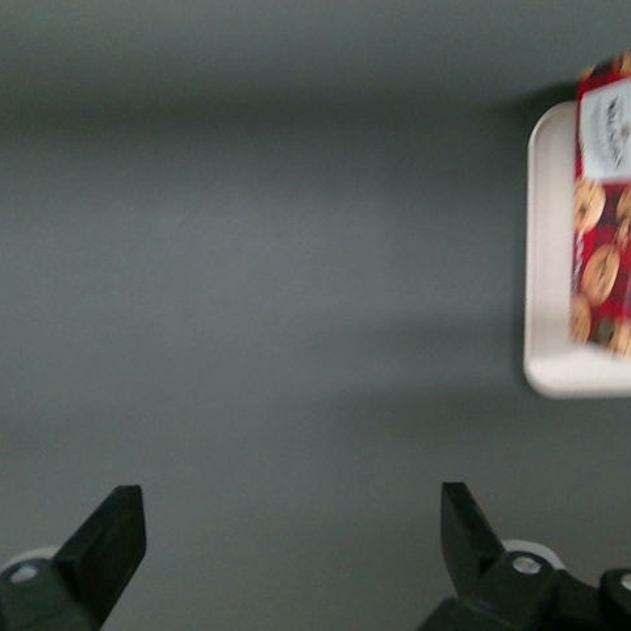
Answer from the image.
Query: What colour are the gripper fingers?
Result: Black
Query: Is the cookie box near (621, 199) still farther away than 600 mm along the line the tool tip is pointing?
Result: no
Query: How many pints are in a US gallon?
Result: There are 8 pints in a US gallon.
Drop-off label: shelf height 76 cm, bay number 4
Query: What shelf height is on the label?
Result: 76 cm
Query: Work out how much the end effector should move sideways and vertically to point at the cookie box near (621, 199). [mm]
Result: right: 258; up: 110
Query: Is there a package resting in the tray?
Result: Yes, there is.
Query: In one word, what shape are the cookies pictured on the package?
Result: Round
